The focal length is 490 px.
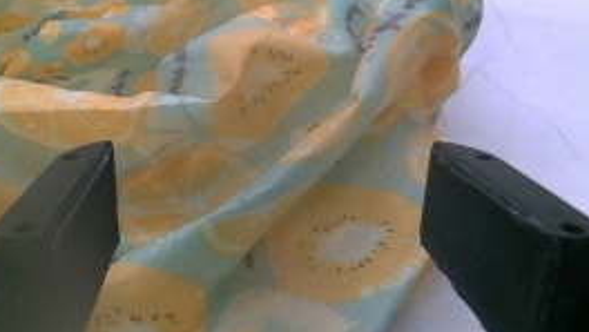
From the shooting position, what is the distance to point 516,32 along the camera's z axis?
28.4 centimetres

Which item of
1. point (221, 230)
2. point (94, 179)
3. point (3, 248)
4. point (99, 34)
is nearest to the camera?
point (3, 248)

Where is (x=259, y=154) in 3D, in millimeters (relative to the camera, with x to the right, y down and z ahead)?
(-12, -4, 166)

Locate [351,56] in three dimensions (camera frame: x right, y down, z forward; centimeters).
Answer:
(1.9, -3.7, 16.6)

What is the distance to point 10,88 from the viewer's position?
0.483ft

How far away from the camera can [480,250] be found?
0.088m

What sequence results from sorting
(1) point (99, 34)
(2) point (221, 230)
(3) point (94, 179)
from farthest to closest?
(1) point (99, 34) → (2) point (221, 230) → (3) point (94, 179)

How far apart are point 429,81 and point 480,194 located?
105 mm

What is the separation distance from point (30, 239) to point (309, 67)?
115mm

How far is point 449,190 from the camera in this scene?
9.6 cm

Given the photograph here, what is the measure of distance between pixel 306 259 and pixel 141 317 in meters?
0.058

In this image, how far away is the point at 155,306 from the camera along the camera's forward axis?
0.150 m

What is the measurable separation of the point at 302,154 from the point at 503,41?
0.586 feet

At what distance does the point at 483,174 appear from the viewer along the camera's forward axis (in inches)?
3.58

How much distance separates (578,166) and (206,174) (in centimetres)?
15.4

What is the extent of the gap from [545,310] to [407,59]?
0.337ft

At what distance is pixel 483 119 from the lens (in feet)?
0.782

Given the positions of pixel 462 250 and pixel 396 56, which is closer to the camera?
pixel 462 250

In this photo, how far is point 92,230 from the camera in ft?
0.270

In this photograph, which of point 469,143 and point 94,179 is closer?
point 94,179

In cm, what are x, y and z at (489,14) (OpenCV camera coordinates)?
(11.3, -8.9, 29.7)

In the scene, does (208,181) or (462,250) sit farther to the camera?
(208,181)

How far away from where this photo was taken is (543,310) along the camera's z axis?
0.077 metres
